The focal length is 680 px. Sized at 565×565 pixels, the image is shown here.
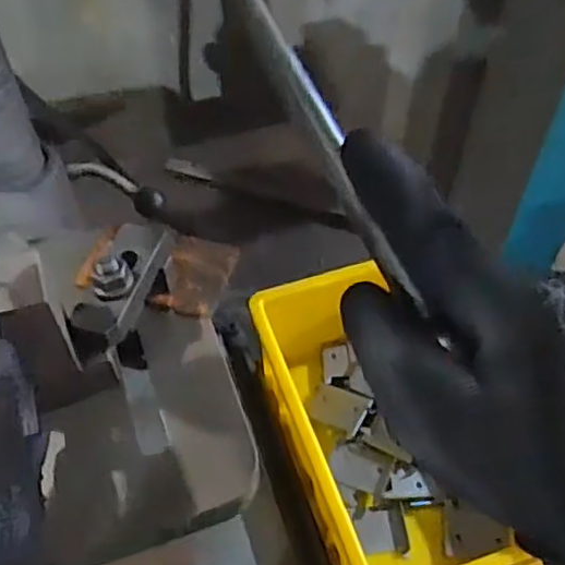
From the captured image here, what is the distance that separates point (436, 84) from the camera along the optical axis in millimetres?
1384

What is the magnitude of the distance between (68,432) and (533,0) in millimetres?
1026

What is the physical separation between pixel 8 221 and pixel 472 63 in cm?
97.4

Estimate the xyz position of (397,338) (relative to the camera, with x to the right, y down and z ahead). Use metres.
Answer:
(0.035, 0.017, 0.202)

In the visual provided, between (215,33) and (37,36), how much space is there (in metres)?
0.310

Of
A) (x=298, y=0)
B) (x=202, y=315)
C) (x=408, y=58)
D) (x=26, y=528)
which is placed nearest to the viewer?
(x=26, y=528)

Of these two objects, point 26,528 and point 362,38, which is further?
point 362,38

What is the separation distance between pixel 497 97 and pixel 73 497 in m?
1.124

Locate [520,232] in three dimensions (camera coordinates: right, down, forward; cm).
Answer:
(42.4, -8.8, 119.9)

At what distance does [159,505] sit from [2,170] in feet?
1.026

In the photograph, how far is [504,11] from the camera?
3.838ft

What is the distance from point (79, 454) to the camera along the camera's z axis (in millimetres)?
427

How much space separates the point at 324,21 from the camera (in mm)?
1305

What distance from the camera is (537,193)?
114.2cm

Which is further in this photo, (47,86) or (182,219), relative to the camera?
(47,86)

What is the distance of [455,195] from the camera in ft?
4.901

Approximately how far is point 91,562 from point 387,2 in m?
1.235

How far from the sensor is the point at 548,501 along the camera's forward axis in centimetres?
19.4

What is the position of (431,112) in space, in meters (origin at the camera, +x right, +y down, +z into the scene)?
(0.314, -0.356, 1.444)

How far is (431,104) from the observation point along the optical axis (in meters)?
1.430

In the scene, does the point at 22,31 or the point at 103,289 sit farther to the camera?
the point at 22,31

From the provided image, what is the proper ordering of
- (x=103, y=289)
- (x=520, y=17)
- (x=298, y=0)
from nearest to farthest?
(x=103, y=289) < (x=520, y=17) < (x=298, y=0)

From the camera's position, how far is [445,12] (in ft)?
4.144
